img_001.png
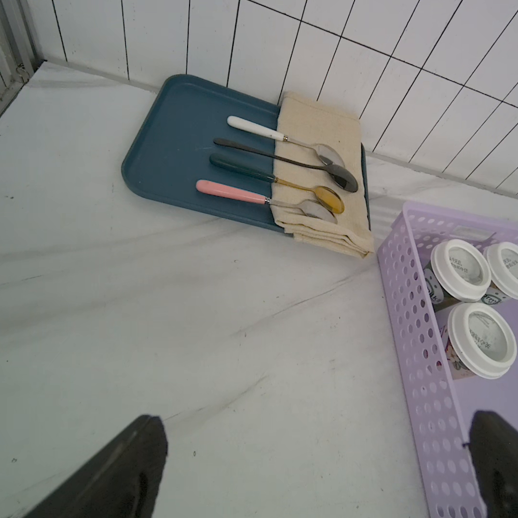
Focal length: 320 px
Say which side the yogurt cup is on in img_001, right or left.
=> right
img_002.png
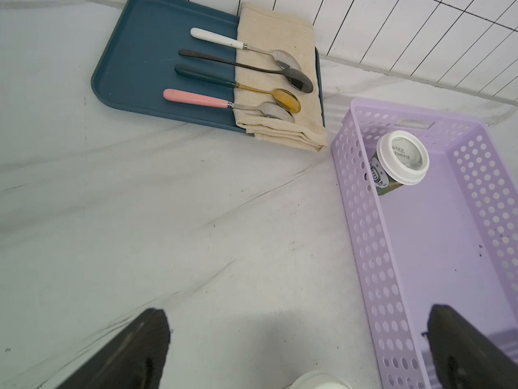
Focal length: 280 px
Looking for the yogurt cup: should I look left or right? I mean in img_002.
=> right
